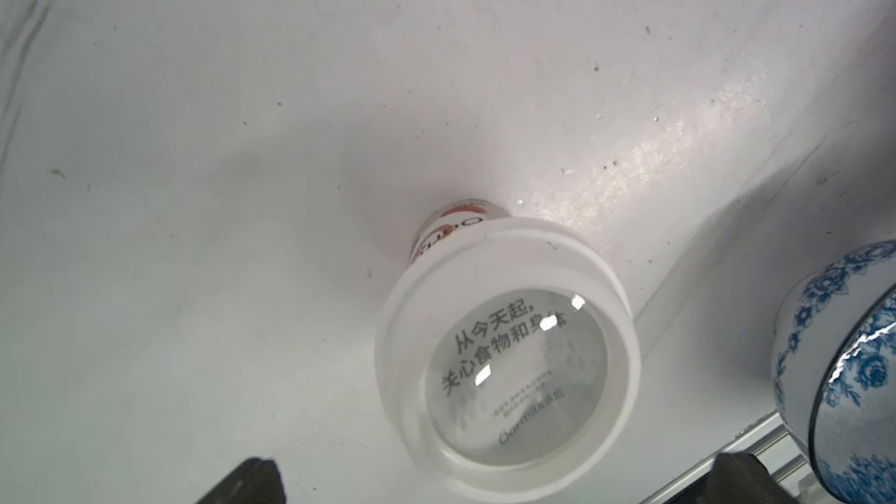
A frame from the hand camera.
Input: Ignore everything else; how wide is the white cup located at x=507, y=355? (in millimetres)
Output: 69 mm
